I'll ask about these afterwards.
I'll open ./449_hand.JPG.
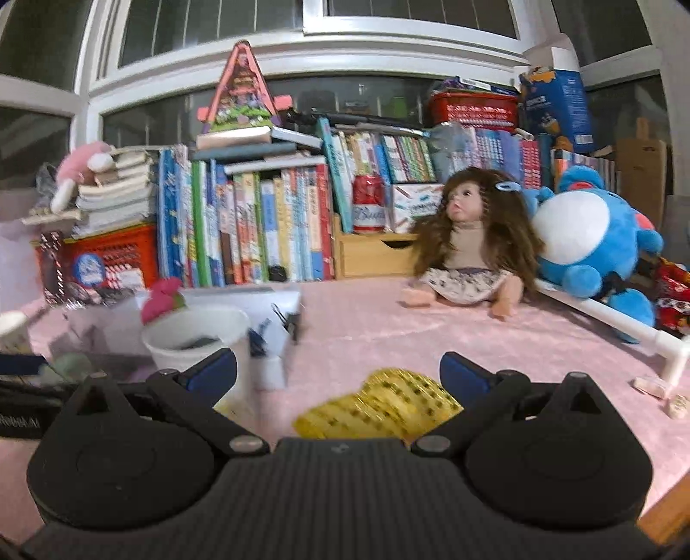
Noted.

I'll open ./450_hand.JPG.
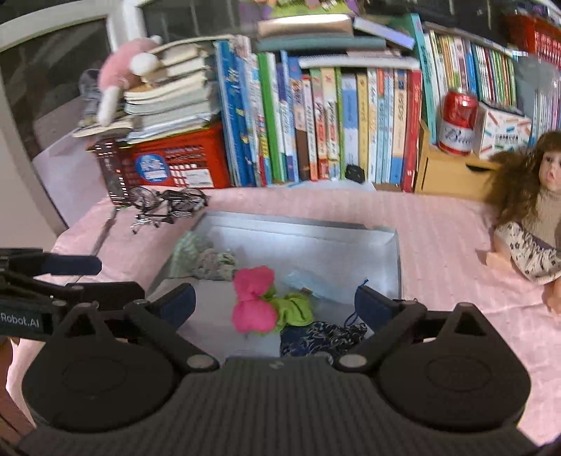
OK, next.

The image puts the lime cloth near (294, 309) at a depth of 23.8 cm.
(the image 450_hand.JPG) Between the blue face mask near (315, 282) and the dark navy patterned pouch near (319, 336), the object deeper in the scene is the blue face mask.
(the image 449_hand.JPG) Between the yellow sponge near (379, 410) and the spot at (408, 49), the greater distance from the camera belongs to the spot at (408, 49).
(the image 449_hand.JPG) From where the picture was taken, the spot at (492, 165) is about 62.6 cm away.
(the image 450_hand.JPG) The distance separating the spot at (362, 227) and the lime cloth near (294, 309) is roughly 16.7 cm.
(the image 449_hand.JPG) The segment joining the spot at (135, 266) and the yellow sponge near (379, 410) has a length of 58.5 cm.
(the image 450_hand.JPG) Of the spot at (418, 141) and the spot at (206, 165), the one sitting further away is the spot at (206, 165).
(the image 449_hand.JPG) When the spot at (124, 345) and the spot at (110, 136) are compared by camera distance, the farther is the spot at (110, 136).
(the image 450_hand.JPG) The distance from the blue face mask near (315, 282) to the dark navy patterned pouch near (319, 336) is 9.9 cm.
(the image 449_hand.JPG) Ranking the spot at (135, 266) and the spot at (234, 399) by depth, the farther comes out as the spot at (135, 266).
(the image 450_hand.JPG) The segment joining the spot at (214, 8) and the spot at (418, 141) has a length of 65.3 cm.
